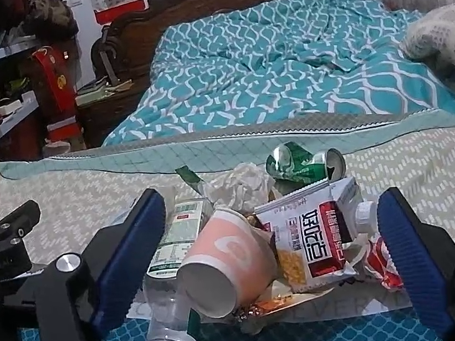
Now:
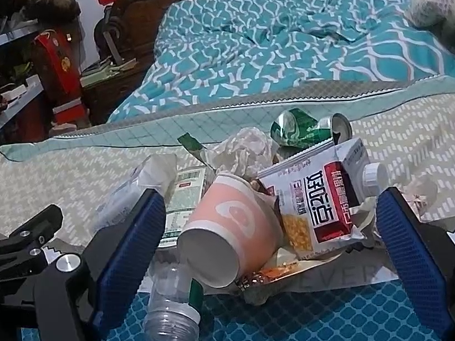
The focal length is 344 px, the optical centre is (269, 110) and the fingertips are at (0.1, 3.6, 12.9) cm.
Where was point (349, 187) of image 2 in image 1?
[342, 225]
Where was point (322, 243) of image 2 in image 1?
[316, 277]
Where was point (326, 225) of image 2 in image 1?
[320, 261]
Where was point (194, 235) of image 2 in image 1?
[193, 269]
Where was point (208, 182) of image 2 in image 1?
[206, 215]
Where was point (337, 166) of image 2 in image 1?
[331, 205]
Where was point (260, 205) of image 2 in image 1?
[256, 240]
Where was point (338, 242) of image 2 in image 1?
[331, 276]
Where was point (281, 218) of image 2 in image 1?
[276, 253]
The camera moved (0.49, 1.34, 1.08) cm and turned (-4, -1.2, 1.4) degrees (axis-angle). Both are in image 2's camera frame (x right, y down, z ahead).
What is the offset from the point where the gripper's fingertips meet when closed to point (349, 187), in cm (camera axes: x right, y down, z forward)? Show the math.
Match in image 1: (342, 225)
Lens distortion: too large to triangulate
Depth ≈ 26.3 cm
Right of the camera ≈ 6.3 cm
Down from the camera ≈ 6.1 cm
Offset = (right, down, depth) − fingertips = (6.3, 6.1, 26.3) − (0.1, 3.6, 12.9) = (6.2, 2.5, 13.4) cm
Would closing now pinch that exact spot? no
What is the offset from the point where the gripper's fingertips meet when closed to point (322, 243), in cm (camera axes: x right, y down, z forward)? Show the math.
Match in image 1: (316, 277)
Lens distortion: too large to triangulate
Depth ≈ 24.0 cm
Right of the camera ≈ 4.0 cm
Down from the camera ≈ 9.8 cm
Offset = (right, down, depth) − fingertips = (4.0, 9.8, 24.0) − (0.1, 3.6, 12.9) = (3.9, 6.2, 11.1) cm
Would closing now pinch that exact spot? no
